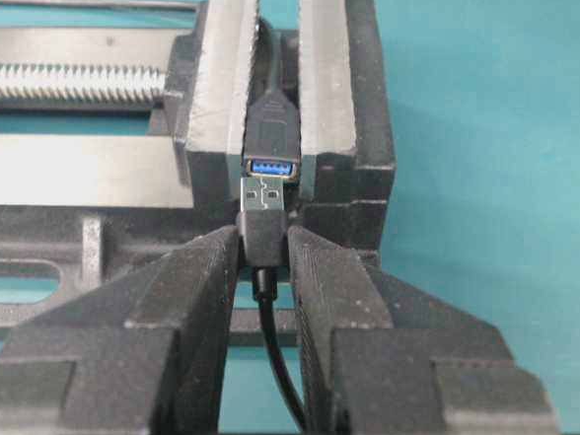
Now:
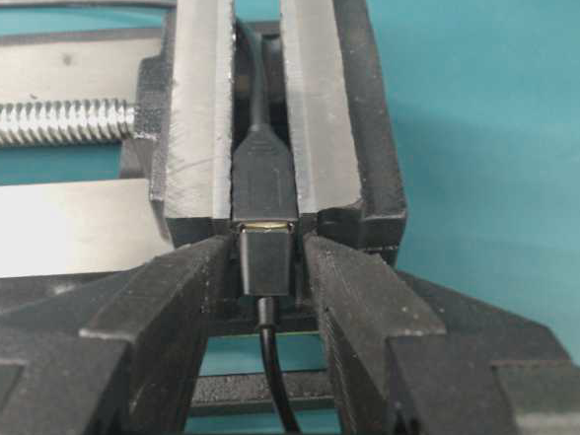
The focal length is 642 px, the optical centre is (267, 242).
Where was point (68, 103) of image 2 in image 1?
[109, 67]
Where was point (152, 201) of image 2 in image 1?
[175, 144]
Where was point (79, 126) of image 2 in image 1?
[117, 88]
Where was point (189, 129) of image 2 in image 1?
[212, 87]
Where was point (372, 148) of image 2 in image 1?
[369, 115]
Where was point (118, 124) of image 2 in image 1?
[151, 89]
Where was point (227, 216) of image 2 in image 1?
[239, 153]
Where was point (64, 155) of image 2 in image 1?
[99, 124]
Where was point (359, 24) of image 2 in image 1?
[367, 21]
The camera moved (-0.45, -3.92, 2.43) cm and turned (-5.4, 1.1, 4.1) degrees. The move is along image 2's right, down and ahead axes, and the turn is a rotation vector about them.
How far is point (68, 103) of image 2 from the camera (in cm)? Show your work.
Match in image 1: (109, 67)
Lens distortion: small
Without the rotation = (109, 67) rotated by (5.4, -1.1, -4.1) degrees = (76, 12)
Disparity in y = 12 − 103 = -91 px
Pixels from centre = 12 − 242 = -230 px
Depth = (focal length × move down − pixels from centre × move ahead) / disparity = (642 × (-3.92) − (-230) × 2.43) / (-91) = (-2516.64 − (-558.9)) / (-91) = -1957.74 / (-91) = 21.5 cm
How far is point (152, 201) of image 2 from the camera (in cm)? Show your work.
Match in image 1: (175, 144)
Lens distortion: small
Without the rotation = (175, 144) rotated by (5.4, -1.1, -4.1) degrees = (151, 88)
Disparity in y = 88 − 201 = -113 px
Pixels from centre = 88 − 242 = -154 px
Depth = (focal length × move down − pixels from centre × move ahead) / disparity = (642 × (-3.92) − (-154) × 2.43) / (-113) = (-2516.64 − (-374.22)) / (-113) = -2142.42 / (-113) = 19.0 cm
